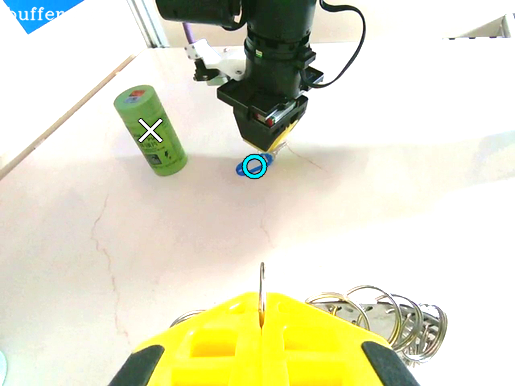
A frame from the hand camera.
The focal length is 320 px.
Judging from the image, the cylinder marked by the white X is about 4.5 inches long.
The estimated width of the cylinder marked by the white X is 1.9 inches.
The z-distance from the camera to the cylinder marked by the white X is 14.4 inches.
